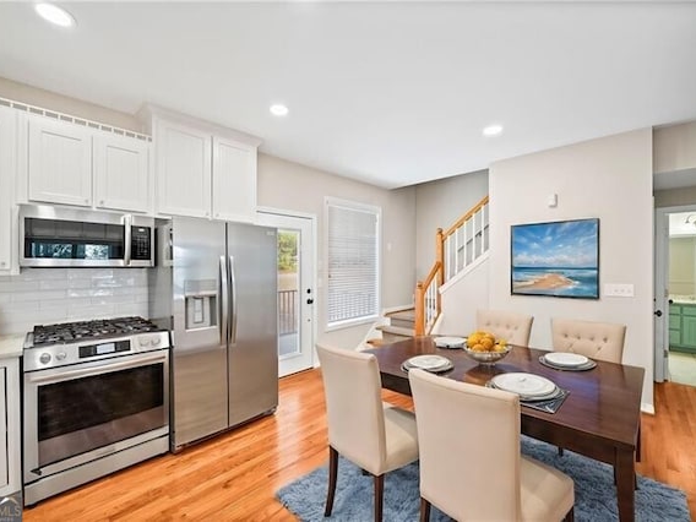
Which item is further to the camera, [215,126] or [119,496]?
[215,126]

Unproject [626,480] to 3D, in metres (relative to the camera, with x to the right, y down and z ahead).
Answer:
(1.03, 0.82, 1.32)

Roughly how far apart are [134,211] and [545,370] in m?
3.10

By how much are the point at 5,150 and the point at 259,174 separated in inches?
84.0

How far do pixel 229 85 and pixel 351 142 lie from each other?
57.0 inches

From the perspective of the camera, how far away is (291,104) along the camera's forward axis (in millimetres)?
2760

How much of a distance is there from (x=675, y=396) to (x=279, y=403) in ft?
13.7

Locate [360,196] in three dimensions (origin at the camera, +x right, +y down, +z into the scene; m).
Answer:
(0.18, -0.97, 5.25)

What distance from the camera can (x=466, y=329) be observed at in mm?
4556

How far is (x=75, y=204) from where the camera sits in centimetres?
240

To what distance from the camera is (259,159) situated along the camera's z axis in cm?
390

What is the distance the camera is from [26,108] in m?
2.33

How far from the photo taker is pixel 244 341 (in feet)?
9.80

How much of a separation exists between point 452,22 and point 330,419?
2264 mm

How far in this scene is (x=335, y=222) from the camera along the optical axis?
4.87 meters

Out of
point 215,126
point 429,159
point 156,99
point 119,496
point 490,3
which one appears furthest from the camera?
point 429,159

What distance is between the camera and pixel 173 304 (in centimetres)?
256

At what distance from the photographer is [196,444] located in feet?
8.90

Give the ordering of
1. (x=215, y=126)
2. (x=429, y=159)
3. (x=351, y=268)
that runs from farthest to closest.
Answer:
(x=351, y=268), (x=429, y=159), (x=215, y=126)

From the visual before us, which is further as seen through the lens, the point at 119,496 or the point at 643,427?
the point at 643,427

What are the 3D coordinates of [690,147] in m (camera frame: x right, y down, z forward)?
(3.09, -1.02, 3.22)

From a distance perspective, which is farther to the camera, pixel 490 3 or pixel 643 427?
pixel 643 427

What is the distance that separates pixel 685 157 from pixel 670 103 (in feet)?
2.61
